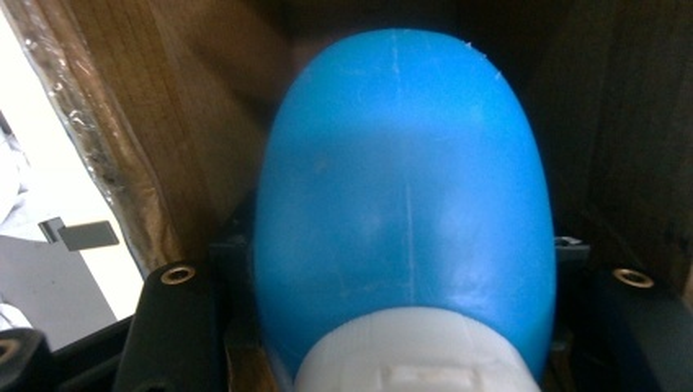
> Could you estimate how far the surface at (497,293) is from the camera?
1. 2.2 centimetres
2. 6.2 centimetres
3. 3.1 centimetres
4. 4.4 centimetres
2.
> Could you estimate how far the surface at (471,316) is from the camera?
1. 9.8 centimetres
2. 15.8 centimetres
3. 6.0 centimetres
3.
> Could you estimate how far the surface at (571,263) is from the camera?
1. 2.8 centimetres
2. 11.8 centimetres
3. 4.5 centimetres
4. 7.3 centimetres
4.
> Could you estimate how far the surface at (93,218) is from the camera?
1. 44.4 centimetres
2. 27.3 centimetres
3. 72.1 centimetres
2.
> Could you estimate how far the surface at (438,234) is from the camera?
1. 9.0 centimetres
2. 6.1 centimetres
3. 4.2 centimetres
2.
